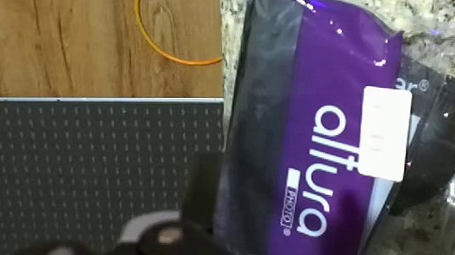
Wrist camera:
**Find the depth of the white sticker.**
In camera coordinates, the white sticker has a depth of 34 centimeters.

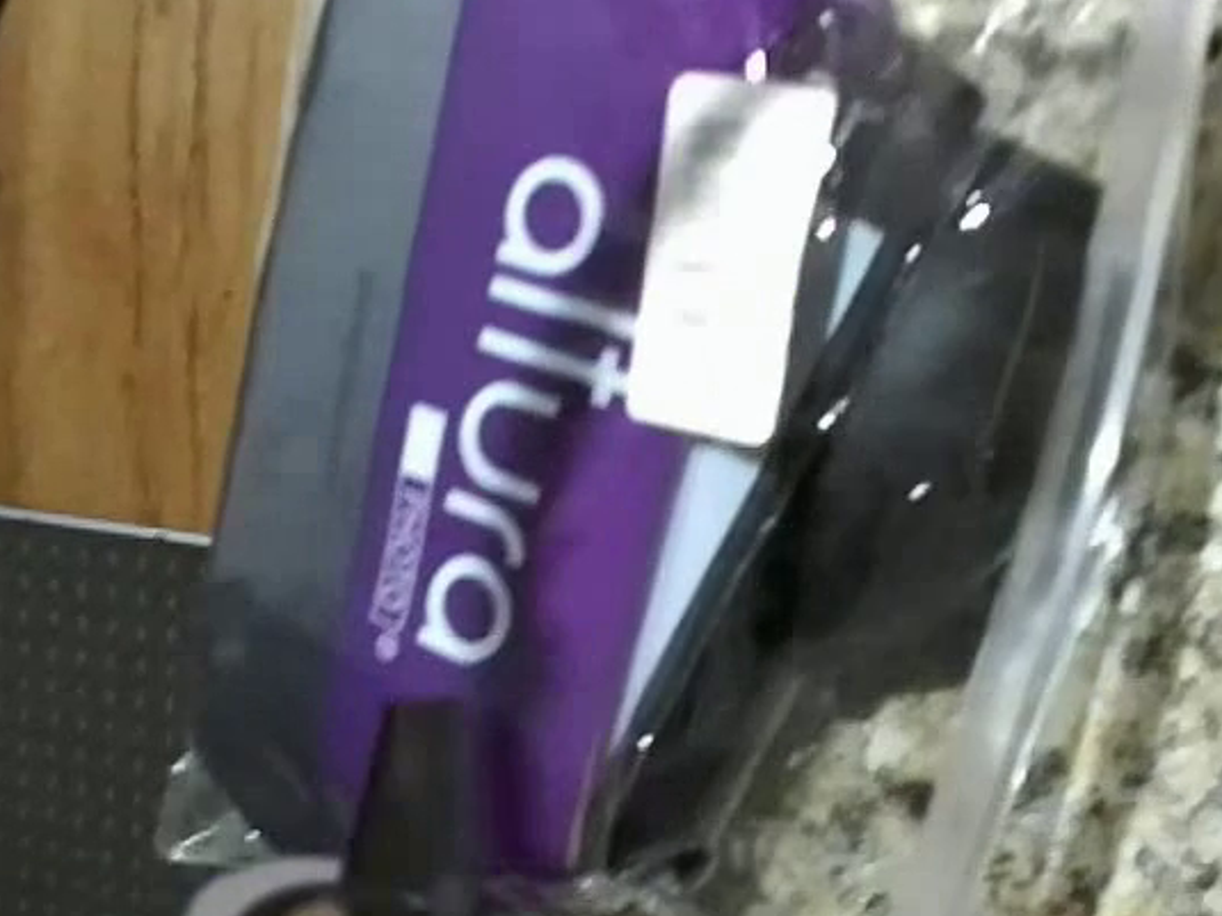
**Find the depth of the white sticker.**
In camera coordinates, the white sticker has a depth of 24 centimeters.

